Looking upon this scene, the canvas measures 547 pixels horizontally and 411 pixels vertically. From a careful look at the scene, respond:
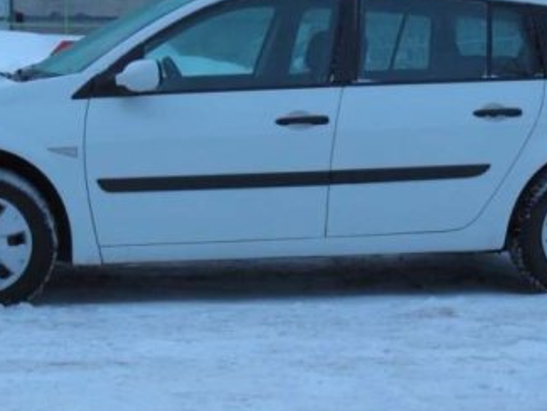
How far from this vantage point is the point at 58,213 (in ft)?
22.6

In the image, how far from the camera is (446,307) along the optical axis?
6904 mm

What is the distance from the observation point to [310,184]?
6.95 meters

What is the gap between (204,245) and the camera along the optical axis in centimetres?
693

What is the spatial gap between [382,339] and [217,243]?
108 centimetres

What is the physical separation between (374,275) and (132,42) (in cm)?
199

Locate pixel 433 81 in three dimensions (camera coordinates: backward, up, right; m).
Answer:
(-7.11, 0.60, 0.77)

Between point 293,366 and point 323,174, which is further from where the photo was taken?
point 323,174

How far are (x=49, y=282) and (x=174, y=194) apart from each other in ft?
3.96

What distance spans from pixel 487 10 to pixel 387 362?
7.30ft

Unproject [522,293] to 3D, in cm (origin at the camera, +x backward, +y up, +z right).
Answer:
(-738, -45, 126)

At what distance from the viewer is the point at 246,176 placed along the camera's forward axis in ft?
22.6

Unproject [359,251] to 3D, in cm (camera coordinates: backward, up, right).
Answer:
(-710, -22, 42)

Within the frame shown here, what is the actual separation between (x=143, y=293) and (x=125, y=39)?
1.32 m

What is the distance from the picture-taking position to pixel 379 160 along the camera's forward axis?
699 cm

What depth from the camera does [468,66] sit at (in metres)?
7.19

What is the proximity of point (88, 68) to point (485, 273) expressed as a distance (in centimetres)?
258

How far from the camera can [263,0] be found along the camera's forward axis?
278 inches

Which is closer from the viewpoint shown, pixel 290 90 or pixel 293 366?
pixel 293 366

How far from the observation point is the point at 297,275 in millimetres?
7961

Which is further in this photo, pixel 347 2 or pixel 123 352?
pixel 347 2
